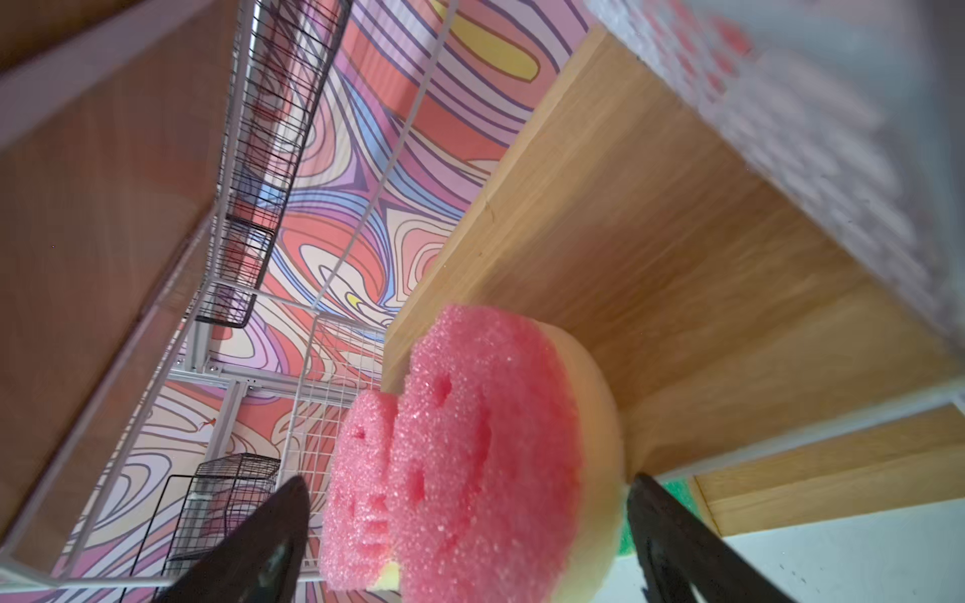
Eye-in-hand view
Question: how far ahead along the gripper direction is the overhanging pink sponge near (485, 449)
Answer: 0.012 m forward.

